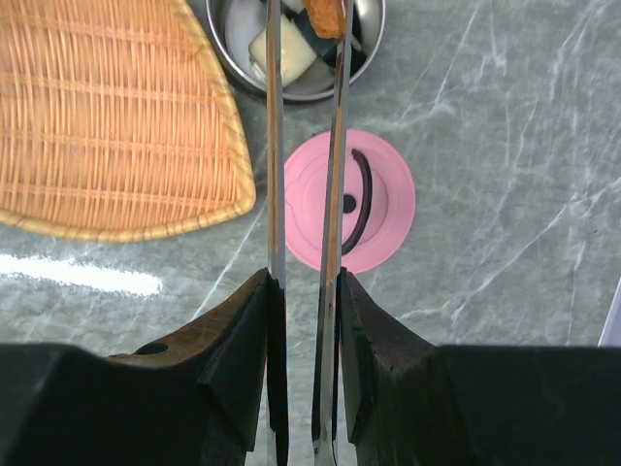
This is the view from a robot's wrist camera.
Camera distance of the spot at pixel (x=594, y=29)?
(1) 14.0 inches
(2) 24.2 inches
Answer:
(1)
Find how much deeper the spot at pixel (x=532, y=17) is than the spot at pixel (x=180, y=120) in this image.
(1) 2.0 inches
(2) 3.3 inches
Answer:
(1)
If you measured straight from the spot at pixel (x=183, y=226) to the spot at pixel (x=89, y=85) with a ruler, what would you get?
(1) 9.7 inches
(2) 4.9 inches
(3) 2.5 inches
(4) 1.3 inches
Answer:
(2)
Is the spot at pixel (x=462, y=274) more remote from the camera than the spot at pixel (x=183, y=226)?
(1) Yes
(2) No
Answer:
(1)
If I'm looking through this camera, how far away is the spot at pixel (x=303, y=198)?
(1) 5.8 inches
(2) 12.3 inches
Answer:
(2)
